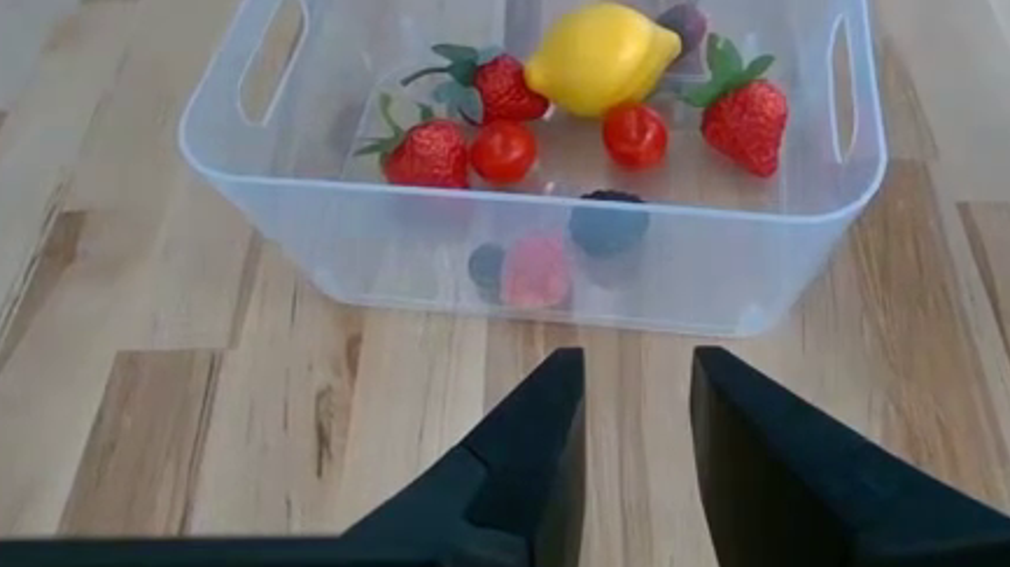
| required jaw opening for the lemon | 4.5 centimeters |
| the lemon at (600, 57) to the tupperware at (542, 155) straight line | 5.0 centimeters |
